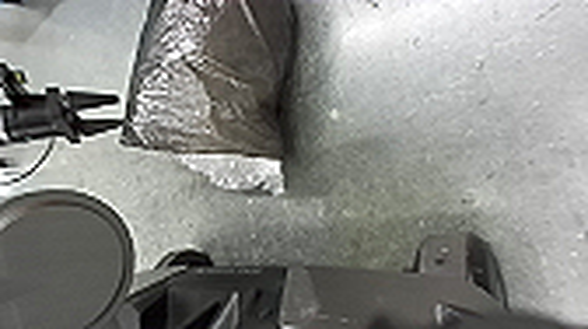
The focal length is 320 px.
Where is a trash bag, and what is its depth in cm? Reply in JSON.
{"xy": [215, 50], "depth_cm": 43.6}
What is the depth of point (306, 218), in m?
0.581
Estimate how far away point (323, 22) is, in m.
0.526
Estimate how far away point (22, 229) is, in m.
0.255
